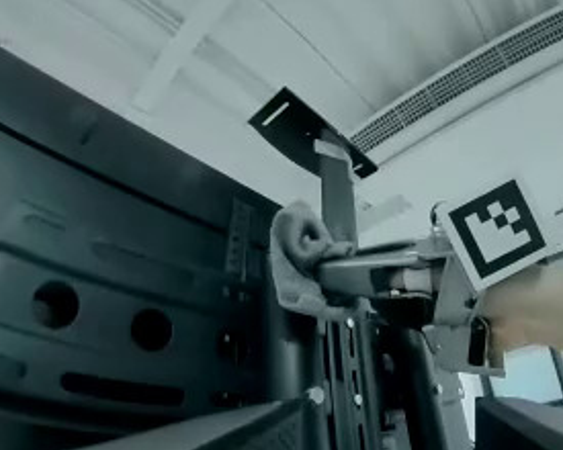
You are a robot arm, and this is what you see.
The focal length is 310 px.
depth to the cloth @ (295, 238): 27 centimeters
depth to the surface at (357, 446): 27 centimeters
depth to the surface at (344, 234): 44 centimeters
depth to the surface at (480, 387): 285 centimeters
depth to the surface at (525, 273): 17 centimeters
depth to the surface at (289, 313): 26 centimeters
sensor-to-surface at (226, 29) distance: 145 centimeters
camera range to the surface at (525, 367): 255 centimeters
